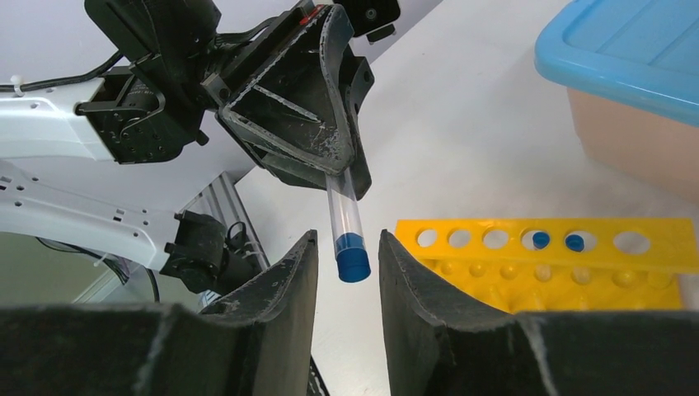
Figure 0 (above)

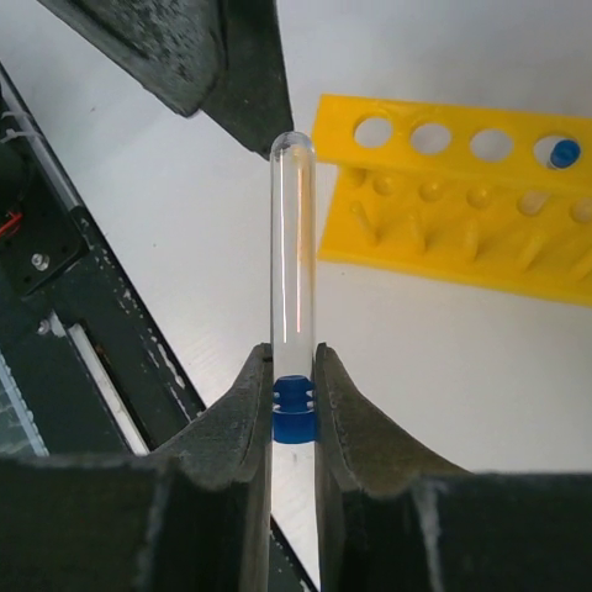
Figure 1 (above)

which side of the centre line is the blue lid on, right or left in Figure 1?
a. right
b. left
a. right
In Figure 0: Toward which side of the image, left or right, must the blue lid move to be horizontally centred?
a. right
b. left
b. left
